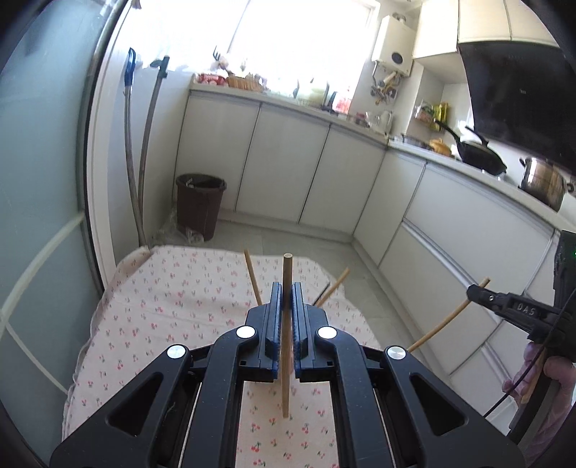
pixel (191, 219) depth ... 98.3 centimeters.
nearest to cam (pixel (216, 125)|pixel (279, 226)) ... Pixel (216, 125).
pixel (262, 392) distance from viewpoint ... 30.0 centimeters.
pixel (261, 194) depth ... 127.1 centimeters.
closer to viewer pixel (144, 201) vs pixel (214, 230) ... Pixel (144, 201).
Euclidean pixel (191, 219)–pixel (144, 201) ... 25.6 centimeters.
